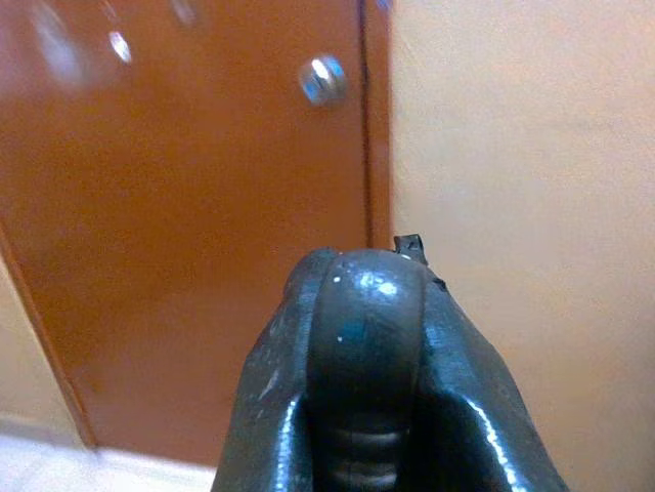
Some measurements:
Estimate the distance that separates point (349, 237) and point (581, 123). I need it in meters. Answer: Approximately 0.341 m.
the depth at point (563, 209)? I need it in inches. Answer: Approximately 22.4 in.
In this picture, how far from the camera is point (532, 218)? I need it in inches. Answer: Approximately 23.0 in.
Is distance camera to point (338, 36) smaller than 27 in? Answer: Yes.
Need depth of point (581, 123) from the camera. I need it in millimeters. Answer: Approximately 522 mm.
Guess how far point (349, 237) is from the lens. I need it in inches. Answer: Approximately 25.3 in.
